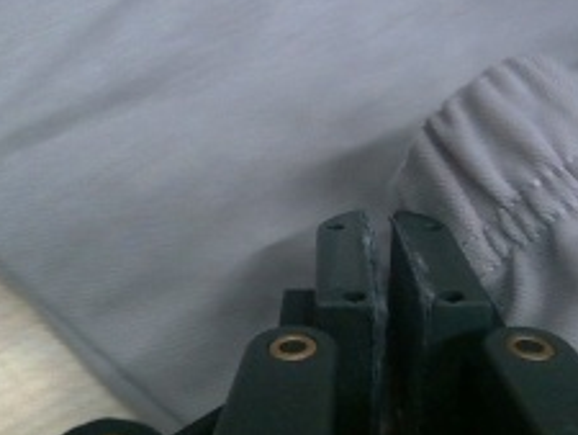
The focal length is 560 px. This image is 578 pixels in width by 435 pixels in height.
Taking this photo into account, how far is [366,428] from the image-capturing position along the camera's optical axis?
0.078 metres

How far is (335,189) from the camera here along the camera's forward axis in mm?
129

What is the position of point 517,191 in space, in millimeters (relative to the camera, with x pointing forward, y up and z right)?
(109, 5, 46)

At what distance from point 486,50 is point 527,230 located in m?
0.073

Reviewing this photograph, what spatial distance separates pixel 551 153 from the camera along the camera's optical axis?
0.361 feet

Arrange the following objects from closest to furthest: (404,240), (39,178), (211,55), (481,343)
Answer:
(481,343), (404,240), (39,178), (211,55)

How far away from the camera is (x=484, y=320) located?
0.243 ft

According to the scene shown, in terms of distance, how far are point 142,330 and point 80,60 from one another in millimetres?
73

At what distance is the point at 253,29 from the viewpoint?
0.157 m

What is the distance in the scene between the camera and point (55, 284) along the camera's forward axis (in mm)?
105

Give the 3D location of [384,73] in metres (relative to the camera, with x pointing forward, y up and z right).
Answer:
(0.154, 0.040, 0.026)

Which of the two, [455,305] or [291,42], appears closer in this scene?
[455,305]

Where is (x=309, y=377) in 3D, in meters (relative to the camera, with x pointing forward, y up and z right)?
(0.066, -0.019, 0.003)

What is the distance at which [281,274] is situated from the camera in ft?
0.371

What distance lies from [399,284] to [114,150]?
71mm

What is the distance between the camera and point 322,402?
0.203ft

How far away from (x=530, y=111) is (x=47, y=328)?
0.351ft

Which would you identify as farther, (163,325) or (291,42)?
(291,42)

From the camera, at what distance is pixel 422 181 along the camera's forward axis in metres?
0.115

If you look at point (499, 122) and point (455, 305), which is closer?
point (455, 305)

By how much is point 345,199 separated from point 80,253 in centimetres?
5.7

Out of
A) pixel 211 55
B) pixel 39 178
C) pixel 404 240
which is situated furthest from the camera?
pixel 211 55

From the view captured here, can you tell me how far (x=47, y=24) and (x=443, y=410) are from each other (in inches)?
5.18
